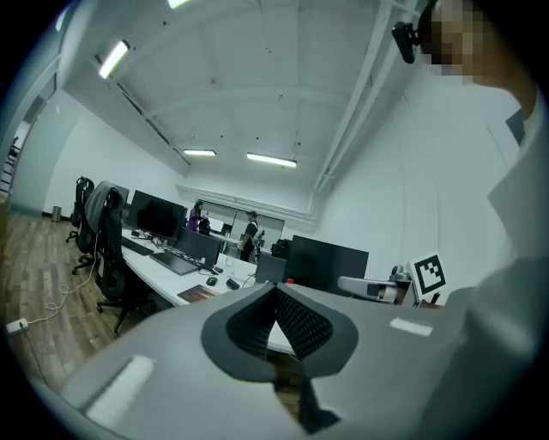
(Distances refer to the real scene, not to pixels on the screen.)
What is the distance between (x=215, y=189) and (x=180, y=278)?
14.006 feet

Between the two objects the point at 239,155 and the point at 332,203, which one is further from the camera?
the point at 239,155

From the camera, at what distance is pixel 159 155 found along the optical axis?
3230 millimetres

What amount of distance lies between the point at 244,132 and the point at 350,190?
2.770 m

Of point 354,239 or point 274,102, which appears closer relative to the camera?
point 354,239

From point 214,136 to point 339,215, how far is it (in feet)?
12.529

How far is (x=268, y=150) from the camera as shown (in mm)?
3314

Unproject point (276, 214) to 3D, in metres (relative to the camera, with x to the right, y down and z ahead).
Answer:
(0.098, -0.155, 4.059)

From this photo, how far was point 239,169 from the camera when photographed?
4377 millimetres

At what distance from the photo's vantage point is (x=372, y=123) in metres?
1.477

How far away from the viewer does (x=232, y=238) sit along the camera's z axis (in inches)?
171.45

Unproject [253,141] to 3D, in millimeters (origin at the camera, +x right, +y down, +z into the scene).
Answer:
(-525, -2048, 3083)

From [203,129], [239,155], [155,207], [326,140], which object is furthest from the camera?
[239,155]

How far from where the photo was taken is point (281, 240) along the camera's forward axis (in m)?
3.208

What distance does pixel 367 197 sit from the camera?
1.497 m

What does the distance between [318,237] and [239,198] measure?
8.484 ft

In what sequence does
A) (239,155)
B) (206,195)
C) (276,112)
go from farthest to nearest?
(206,195) → (239,155) → (276,112)

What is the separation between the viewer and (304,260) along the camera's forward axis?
87.1 cm

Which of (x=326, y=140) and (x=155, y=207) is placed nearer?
(x=155, y=207)

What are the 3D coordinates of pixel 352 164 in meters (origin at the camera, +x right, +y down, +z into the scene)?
(1.574, -1.097, 2.251)

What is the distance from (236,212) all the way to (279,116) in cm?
327.9

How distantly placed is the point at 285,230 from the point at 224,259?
9.179 feet

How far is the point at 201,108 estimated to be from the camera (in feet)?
7.365
